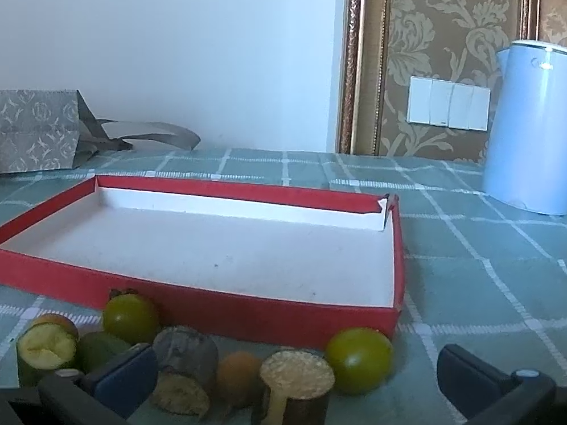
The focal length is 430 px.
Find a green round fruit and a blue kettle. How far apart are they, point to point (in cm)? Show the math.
Green round fruit: at (358, 354), depth ≈ 20.2 cm
Blue kettle: at (538, 164), depth ≈ 50.0 cm
Gap across the image ≈ 33.7 cm
Depth gap = 50.0 − 20.2 = 29.8 cm
Distance = √(gap across the image² + depth gap²) = √(33.7² + 29.8²) = 45.0 cm
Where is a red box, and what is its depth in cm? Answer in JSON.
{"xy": [168, 239], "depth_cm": 37.0}
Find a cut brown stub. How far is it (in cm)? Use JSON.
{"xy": [298, 380], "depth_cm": 17.8}
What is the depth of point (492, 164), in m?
0.558
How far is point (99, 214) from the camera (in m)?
0.417
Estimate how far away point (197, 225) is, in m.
0.401
